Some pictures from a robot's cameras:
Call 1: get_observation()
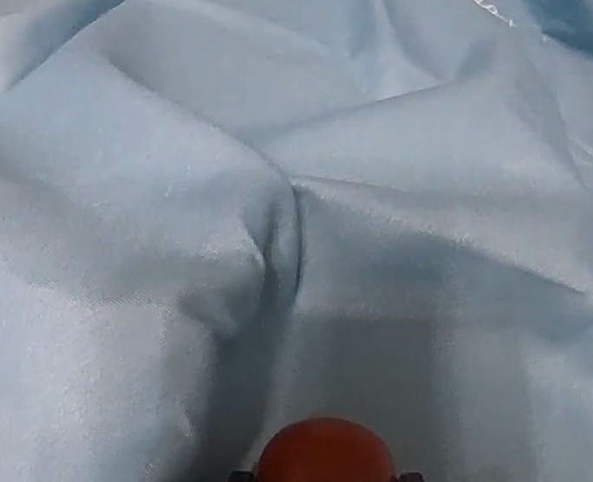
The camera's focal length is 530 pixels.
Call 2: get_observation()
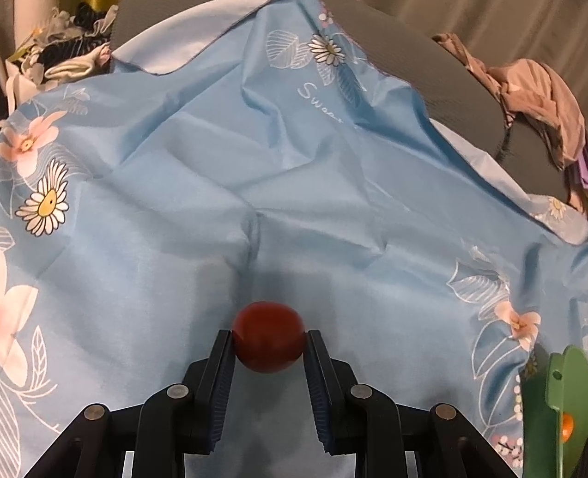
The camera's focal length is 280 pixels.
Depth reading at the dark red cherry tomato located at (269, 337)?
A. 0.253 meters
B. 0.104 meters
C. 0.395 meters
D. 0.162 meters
B.
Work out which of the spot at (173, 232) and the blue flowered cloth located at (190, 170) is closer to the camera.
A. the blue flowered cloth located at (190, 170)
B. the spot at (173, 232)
B.
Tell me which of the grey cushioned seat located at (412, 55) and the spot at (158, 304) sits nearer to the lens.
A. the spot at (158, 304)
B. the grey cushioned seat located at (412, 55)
A.
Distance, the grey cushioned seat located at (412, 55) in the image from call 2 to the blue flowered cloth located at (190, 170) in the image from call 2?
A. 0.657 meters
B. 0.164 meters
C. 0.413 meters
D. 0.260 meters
C.
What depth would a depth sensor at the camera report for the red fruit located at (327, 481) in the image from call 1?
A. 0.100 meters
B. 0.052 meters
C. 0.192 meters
A.
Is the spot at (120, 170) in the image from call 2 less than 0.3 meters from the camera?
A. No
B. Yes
B.
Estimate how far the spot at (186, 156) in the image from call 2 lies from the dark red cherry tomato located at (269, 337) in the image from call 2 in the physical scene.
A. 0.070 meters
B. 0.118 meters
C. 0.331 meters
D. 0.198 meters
D.
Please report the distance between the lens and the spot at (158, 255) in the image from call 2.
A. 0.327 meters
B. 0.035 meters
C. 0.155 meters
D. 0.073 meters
C.
